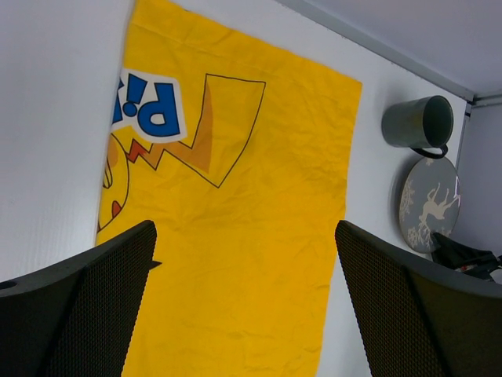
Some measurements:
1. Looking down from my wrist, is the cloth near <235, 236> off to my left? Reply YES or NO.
YES
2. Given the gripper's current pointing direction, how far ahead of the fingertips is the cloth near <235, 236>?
About 156 millimetres along the axis.
